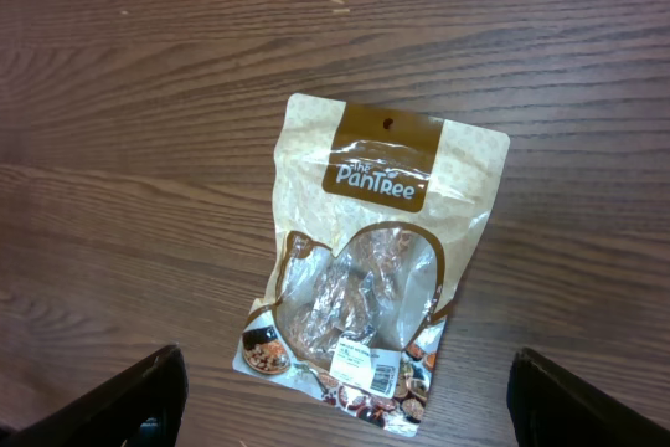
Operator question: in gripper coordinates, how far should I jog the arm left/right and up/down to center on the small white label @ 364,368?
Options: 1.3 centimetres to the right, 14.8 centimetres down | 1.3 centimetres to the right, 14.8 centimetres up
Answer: 1.3 centimetres to the right, 14.8 centimetres down
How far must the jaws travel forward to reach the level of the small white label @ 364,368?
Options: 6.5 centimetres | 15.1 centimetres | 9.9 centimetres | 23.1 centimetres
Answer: 15.1 centimetres
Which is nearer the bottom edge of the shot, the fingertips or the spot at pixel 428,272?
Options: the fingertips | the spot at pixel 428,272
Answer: the fingertips
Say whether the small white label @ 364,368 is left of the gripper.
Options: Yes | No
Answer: No
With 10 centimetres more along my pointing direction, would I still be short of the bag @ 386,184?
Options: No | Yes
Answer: Yes
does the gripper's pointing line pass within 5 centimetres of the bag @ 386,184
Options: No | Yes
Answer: Yes
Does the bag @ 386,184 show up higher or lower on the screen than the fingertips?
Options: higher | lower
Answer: higher
